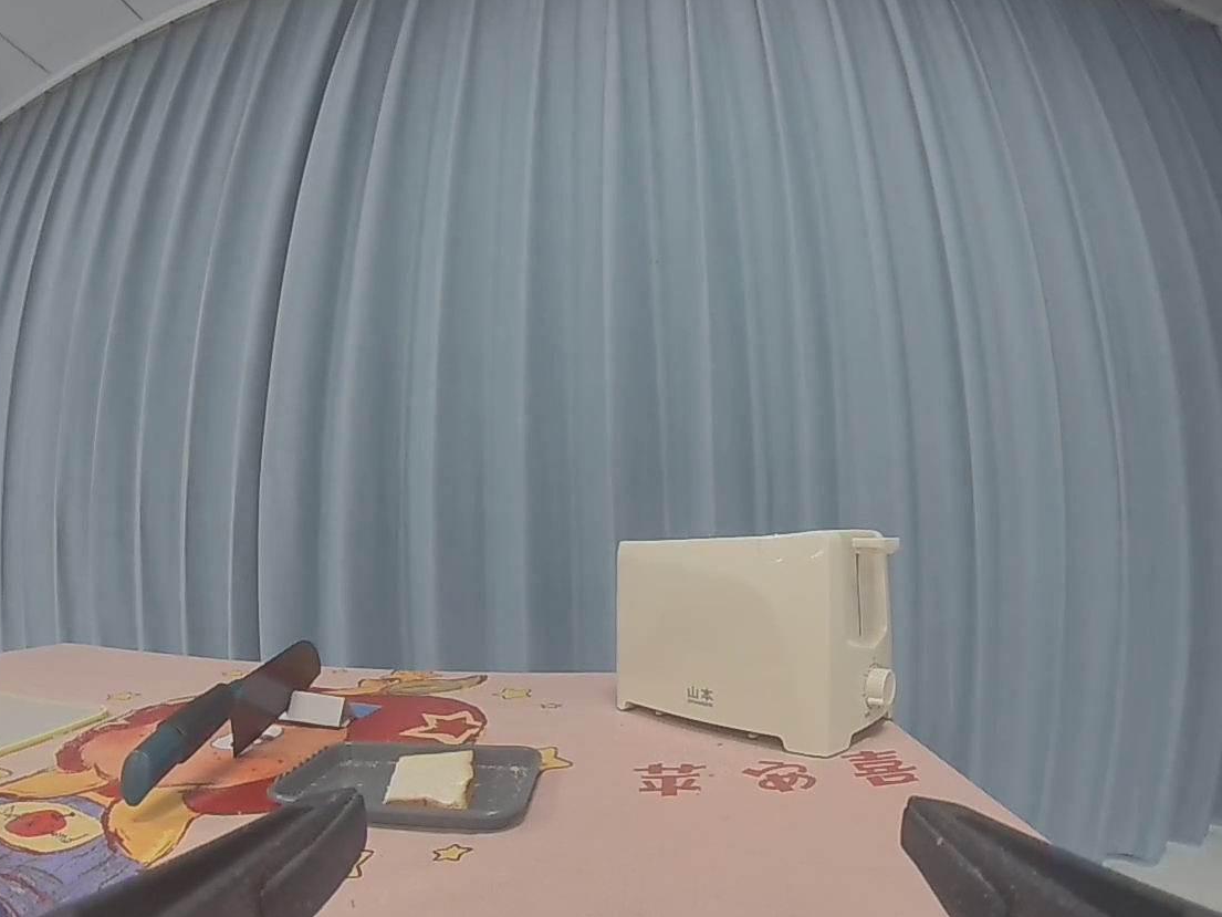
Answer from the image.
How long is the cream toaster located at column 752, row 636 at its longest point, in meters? 0.236 m
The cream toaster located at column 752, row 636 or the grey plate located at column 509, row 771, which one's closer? the grey plate
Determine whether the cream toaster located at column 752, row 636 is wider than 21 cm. no
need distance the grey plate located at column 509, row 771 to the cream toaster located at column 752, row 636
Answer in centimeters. 19.8 cm
